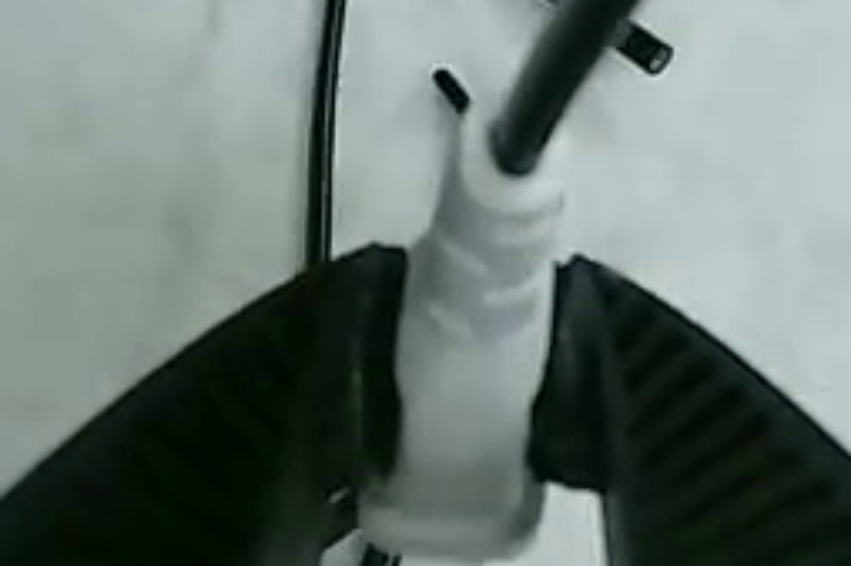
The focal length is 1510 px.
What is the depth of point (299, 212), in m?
0.245
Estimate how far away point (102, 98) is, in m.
0.259
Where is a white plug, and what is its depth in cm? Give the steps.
Pixel: (450, 437)
Endpoints: (400, 321), (548, 350)
Size in the image = sqrt((548 - 400)^2 + (350 - 321)^2) = 151 px
Physical size: about 1.3 cm
Distance from the camera = focal length * physical size / size in the image = 1510 * 1.3 / 151 = 13.0 cm
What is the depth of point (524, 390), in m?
0.126
